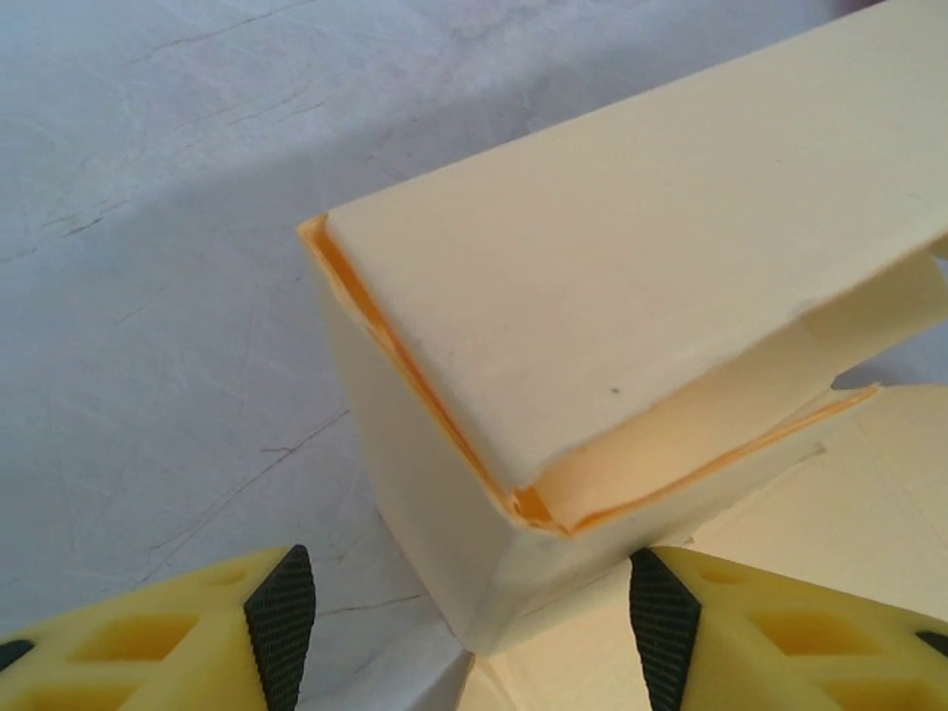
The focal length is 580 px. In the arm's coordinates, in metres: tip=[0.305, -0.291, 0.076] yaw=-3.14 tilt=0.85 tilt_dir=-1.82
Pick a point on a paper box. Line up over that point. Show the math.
Paper box: at (594, 325)
Going straight down, the gripper lands at: (407, 577)
Offset right in the picture ≈ 0.002 m
Offset up in the picture ≈ 0.026 m
Picture right, in the arm's axes = (cos(yaw), sin(yaw)) = (cos(-3.14), sin(-3.14)) = (-1.000, -0.002)
Picture up, in the arm's axes = (-sin(yaw), cos(yaw)) = (0.002, -1.000)
Move = offset right × picture right + offset up × picture up = 0.002 × (-1.000, -0.002) + 0.026 × (0.002, -1.000) = (-0.002, -0.026) m
New position = tip + move = (0.305, -0.291) + (-0.002, -0.026) = (0.303, -0.317) m
Distance to move = √((-0.002)² + (-0.026)²) = 0.026 m
Already lined up (within 0.02 m)? 0.026 ≥ 0.02, so no
